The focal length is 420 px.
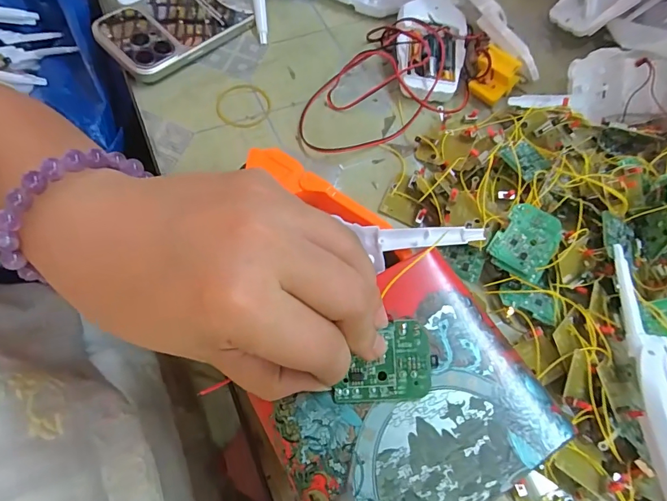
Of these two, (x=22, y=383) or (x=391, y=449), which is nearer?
(x=391, y=449)

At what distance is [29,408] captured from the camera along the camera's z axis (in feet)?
0.69

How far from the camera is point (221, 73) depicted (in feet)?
1.26

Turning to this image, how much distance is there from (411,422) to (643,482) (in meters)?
0.18

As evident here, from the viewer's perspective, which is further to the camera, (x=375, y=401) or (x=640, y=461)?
(x=640, y=461)

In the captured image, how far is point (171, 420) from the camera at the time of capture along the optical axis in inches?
12.56

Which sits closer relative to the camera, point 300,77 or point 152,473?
point 152,473

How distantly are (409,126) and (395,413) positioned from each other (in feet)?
0.87

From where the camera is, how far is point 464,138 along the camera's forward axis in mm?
346

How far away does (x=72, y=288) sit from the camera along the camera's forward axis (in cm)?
15.0

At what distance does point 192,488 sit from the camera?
30.3 cm

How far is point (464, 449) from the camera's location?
176 millimetres

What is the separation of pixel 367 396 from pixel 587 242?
206mm

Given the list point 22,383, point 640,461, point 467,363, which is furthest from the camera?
point 640,461

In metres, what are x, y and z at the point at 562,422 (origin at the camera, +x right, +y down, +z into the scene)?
(0.101, 0.075, 0.183)

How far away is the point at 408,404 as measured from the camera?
0.18 metres

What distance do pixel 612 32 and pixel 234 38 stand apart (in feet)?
1.19

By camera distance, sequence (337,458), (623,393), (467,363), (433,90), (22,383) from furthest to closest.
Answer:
(433,90) > (623,393) > (22,383) > (467,363) > (337,458)

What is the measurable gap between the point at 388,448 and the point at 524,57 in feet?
1.11

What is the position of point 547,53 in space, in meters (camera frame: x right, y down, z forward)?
(0.218, -0.201, 0.426)

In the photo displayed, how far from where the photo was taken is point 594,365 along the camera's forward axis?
0.27 meters

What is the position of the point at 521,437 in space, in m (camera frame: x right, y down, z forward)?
(0.080, 0.080, 0.179)

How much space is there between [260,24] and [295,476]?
0.40m
